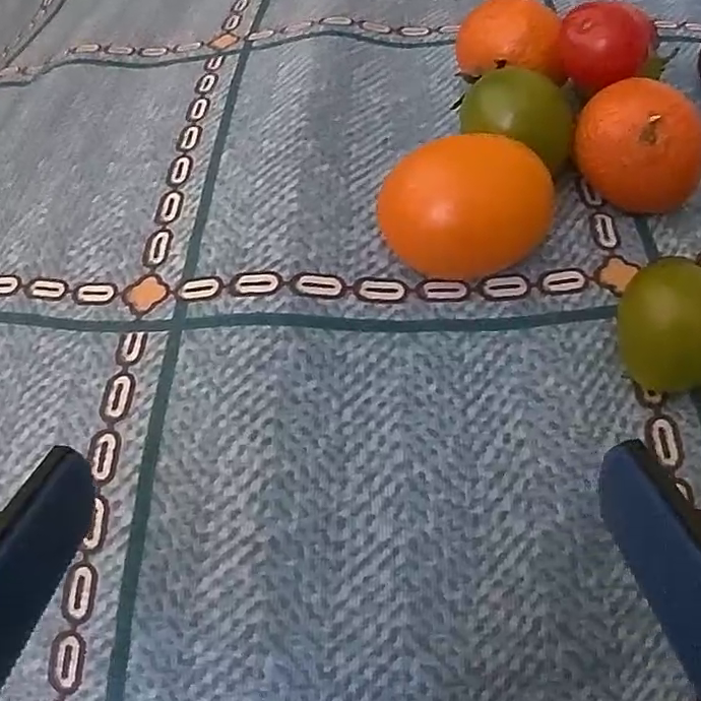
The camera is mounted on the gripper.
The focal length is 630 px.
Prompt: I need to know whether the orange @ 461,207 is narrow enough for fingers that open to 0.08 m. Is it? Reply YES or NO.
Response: YES

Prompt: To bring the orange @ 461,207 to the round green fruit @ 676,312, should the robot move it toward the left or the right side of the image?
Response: right

